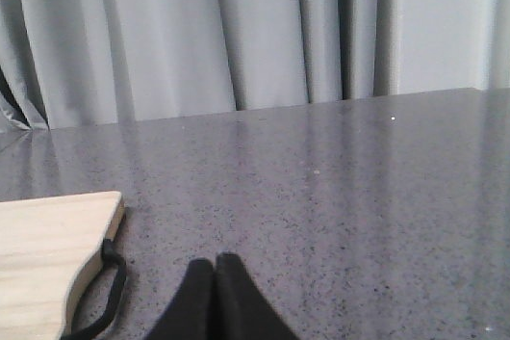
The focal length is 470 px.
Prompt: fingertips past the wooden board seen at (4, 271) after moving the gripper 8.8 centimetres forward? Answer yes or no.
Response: no

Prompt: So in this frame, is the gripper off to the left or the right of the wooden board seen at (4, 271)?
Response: right

